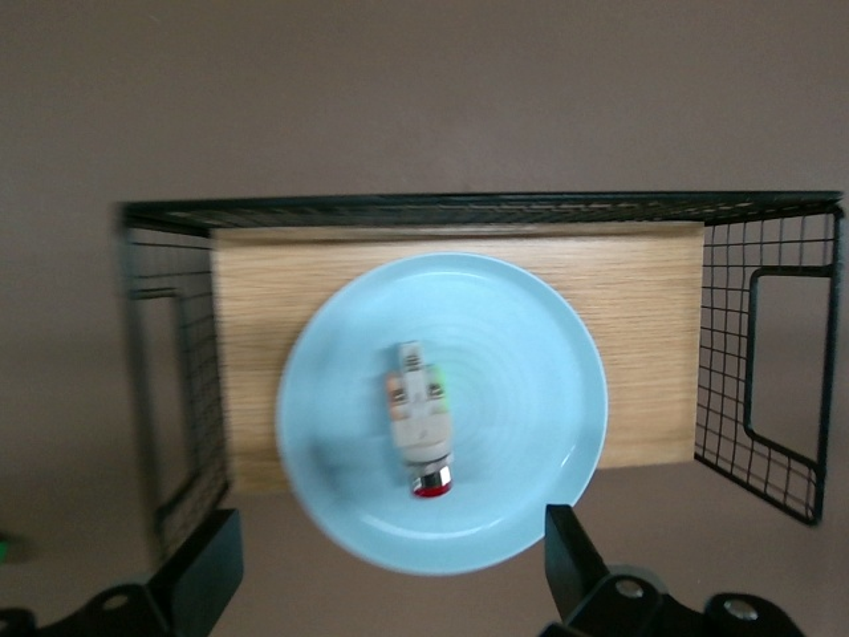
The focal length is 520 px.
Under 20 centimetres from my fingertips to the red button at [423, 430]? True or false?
true
